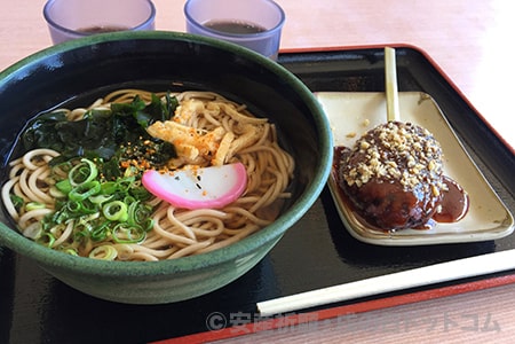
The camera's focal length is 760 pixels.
### Is the separation between the wooden skewer at (391, 85) and the camera under 50 in?
yes

### Which object has the greater depth, the point at (195, 236) or the point at (502, 86)?
the point at (502, 86)

### How far does the camera sit from the point at (259, 220)?
17 in

### In three-dimensional space, how far apart are the point at (222, 197) and the wooden skewer at (391, 85)?
7 in

### Distance, the point at (502, 86) to the point at (259, 220)?
11 in

### Depth of the point at (222, 197) from the viewer?
17 in

